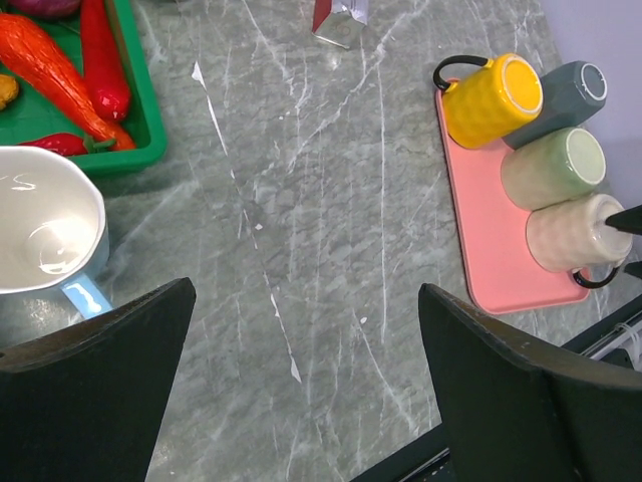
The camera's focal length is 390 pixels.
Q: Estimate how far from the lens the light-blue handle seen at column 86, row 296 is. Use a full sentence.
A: From the lens, the light-blue handle seen at column 86, row 296 is about 22.3 centimetres away.
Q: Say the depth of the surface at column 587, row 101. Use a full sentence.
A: As far as I can tell, the surface at column 587, row 101 is 45.3 centimetres from the camera.
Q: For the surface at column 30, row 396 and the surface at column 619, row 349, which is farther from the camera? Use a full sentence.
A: Of the surface at column 30, row 396 and the surface at column 619, row 349, the camera is farther from the surface at column 619, row 349.
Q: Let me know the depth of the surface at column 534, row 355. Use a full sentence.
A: Relative to the camera, the surface at column 534, row 355 sits at a depth of 7.9 centimetres.
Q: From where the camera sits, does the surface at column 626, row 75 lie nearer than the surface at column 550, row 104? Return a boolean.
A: false
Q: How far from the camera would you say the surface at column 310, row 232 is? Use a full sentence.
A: The distance between the camera and the surface at column 310, row 232 comes out to 39.9 centimetres.
